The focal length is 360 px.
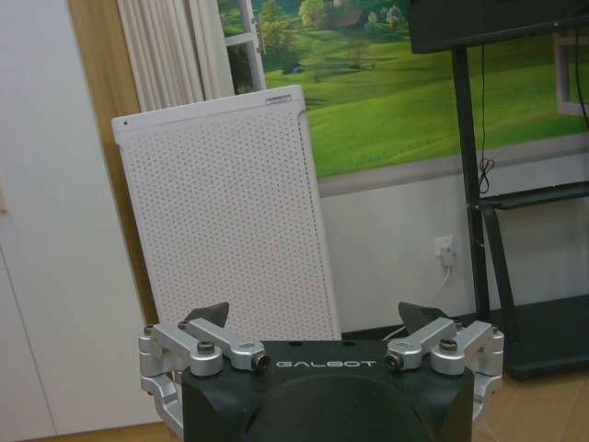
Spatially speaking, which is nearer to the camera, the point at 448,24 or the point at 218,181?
the point at 218,181

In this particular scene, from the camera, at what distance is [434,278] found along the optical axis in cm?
161.5

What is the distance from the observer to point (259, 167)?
104.6cm

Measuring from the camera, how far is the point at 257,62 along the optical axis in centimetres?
149.1

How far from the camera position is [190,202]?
1.069 meters

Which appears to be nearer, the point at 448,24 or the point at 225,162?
the point at 225,162

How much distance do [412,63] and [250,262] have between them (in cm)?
105.4

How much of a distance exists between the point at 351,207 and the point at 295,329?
0.651 metres

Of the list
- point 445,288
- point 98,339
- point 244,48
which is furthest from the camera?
point 445,288

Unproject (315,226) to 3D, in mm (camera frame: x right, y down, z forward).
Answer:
(58, 2, 1073)

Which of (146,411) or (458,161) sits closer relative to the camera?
(146,411)

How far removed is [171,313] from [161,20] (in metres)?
1.060

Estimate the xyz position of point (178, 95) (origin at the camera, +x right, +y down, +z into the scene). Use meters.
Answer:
(-0.446, -0.498, 1.372)

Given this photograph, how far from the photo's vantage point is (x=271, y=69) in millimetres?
1494

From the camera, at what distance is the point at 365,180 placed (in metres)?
1.555

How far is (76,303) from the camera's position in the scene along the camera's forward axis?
1157mm

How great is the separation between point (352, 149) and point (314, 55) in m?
0.414

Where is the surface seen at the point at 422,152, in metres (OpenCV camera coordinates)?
(0.538, -0.313, 1.526)

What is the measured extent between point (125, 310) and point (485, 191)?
146.1cm

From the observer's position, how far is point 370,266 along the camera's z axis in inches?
63.72

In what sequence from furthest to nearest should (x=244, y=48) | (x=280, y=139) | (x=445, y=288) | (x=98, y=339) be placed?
(x=445, y=288) → (x=244, y=48) → (x=98, y=339) → (x=280, y=139)

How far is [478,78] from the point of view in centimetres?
146.8

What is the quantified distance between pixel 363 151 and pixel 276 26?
62.2cm
